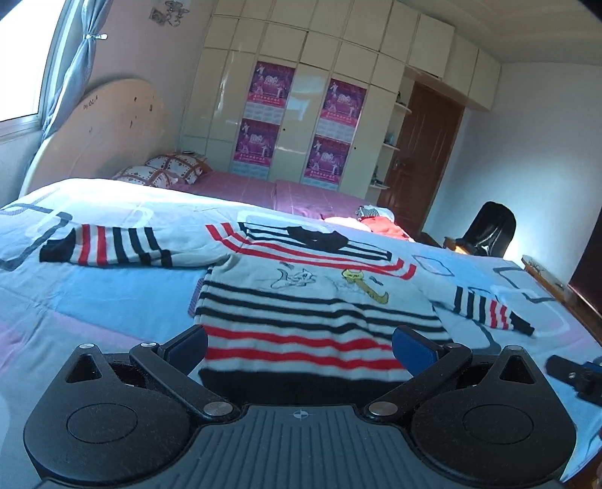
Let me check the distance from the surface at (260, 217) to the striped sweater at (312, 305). The segment joining the surface at (260, 217) and the striped sweater at (312, 305) has a length of 0.36 metres.
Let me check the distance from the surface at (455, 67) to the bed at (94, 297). The segment joining the surface at (455, 67) and the bed at (94, 297) has a length of 3.65 metres.
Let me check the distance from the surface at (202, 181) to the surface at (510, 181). The segment joining the surface at (202, 181) and the surface at (510, 181) has a length of 3.01 metres.
